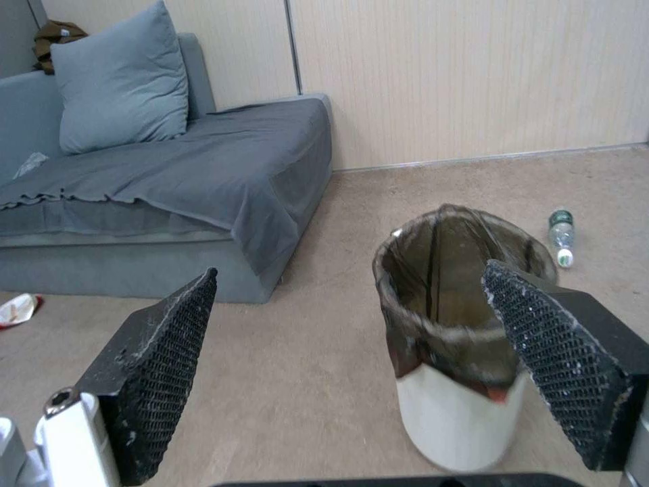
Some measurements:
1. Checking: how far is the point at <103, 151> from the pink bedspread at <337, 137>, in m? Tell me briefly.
I don't see any pink bedspread in this image.
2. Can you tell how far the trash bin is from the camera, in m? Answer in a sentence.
The estimated depth of the trash bin from the camera is 0.412 metres.
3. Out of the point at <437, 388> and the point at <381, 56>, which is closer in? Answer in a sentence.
In the comparison between the point at <437, 388> and the point at <381, 56>, the closer to the camera is the point at <437, 388>.
